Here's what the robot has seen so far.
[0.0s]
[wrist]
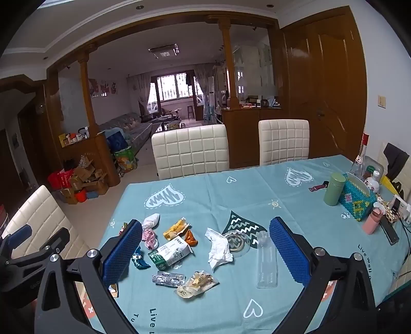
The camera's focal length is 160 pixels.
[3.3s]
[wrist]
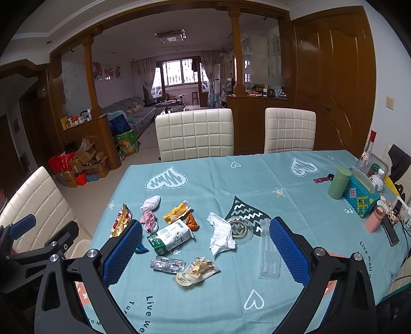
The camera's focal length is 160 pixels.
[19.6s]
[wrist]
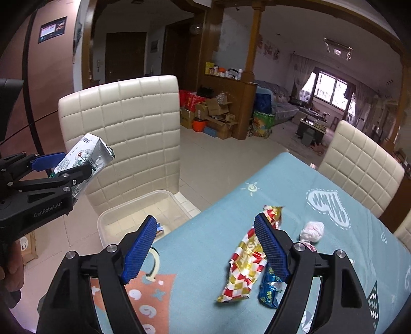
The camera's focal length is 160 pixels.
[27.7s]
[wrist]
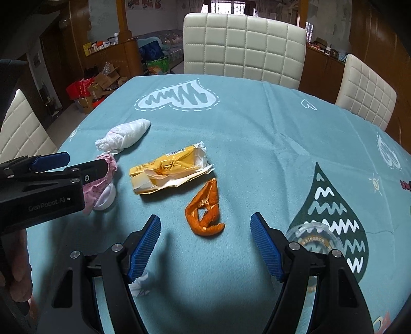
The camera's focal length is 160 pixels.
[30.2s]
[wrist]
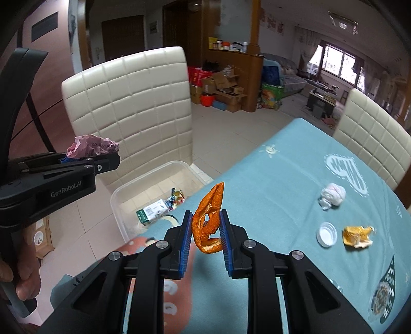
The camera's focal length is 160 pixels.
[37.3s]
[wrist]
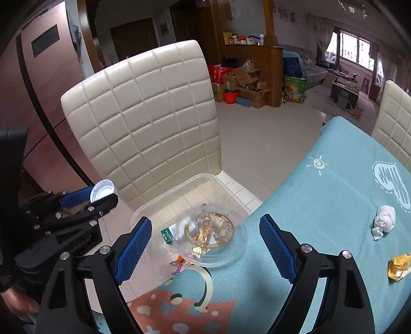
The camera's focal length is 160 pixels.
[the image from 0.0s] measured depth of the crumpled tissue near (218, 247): 0.38 m
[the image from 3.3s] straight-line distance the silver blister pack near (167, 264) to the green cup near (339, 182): 0.60 m
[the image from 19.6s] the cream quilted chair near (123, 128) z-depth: 0.42 m
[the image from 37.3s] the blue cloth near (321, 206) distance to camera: 0.18 m
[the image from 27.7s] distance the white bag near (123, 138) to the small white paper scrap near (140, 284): 0.17 m
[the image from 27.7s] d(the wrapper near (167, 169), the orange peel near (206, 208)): 0.05 m
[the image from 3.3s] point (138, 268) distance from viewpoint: 0.32 m
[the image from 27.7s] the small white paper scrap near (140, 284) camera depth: 0.11 m
